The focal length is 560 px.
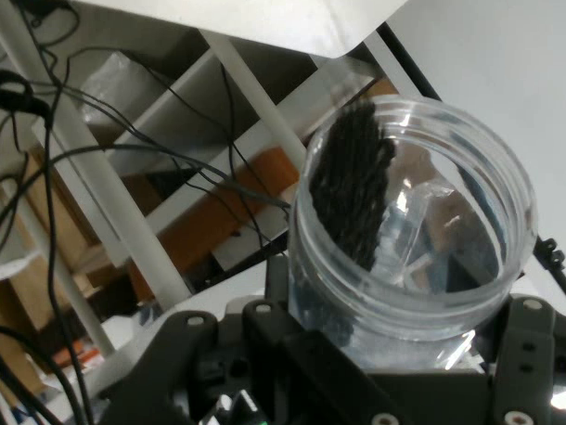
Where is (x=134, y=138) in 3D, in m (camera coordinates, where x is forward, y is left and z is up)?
(1.392, 0.367, 0.182)

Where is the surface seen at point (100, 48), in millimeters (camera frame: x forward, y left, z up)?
(1378, 443, 399)

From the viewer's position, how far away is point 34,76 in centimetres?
69.5

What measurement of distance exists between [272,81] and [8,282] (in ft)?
3.60

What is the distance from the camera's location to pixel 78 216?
150.9cm

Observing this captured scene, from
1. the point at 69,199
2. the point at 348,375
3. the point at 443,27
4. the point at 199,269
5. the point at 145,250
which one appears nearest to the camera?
the point at 348,375

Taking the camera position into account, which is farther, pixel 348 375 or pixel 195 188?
pixel 195 188

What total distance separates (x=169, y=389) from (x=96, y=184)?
0.62m

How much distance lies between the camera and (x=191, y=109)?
4.579 ft

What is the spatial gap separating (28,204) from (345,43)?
1183 mm

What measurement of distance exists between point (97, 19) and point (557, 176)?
101.5 cm

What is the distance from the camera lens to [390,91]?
1.24 metres

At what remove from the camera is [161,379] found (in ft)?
0.38

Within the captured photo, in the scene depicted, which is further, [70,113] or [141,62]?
[141,62]

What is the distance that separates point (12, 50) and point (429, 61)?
67.7cm

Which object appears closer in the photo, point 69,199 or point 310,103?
point 310,103

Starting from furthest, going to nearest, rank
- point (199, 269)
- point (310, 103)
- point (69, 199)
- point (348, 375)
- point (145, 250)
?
point (69, 199) > point (199, 269) > point (310, 103) > point (145, 250) > point (348, 375)

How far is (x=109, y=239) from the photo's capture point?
138.4cm

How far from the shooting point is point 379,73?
1.26 meters

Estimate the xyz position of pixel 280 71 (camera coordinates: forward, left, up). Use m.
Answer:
(1.346, 0.006, 0.337)

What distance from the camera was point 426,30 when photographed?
3.304ft

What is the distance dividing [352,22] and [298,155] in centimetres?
49.0

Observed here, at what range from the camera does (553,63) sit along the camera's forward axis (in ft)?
3.01
